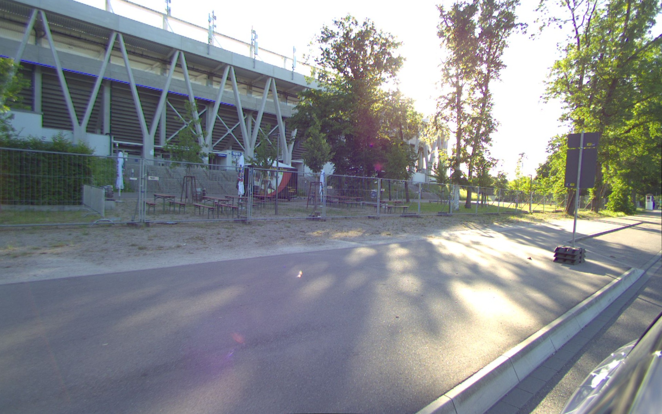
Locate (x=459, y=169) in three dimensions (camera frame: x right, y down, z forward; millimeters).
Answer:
(11518, -2783, 29608)

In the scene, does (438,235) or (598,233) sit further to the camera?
(598,233)

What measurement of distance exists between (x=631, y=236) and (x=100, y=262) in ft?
64.1

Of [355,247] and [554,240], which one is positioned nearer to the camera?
[355,247]

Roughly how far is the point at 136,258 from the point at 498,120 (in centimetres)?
3213

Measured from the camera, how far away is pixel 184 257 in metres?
6.50

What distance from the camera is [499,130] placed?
2867 centimetres

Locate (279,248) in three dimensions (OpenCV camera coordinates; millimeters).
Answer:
(-1082, 994, 7861)

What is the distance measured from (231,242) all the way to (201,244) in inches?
28.7

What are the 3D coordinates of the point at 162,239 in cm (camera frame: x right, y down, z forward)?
(-392, 83, 817)

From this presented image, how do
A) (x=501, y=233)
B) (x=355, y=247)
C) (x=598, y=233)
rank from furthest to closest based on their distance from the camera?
(x=598, y=233)
(x=501, y=233)
(x=355, y=247)

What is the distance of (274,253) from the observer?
23.9 ft

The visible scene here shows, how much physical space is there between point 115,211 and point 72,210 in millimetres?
1515

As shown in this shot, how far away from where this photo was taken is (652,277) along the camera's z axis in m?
7.21

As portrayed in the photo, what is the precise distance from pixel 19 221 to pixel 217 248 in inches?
274

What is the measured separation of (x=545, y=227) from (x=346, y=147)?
1921 centimetres

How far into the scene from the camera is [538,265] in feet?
23.5

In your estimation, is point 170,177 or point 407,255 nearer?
point 407,255

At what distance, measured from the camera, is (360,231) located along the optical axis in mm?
11552

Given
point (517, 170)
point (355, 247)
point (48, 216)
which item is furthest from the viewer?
point (517, 170)

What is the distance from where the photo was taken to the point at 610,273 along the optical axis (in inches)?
264

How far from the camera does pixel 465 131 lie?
3490 centimetres

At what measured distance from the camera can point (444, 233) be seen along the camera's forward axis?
1221 cm
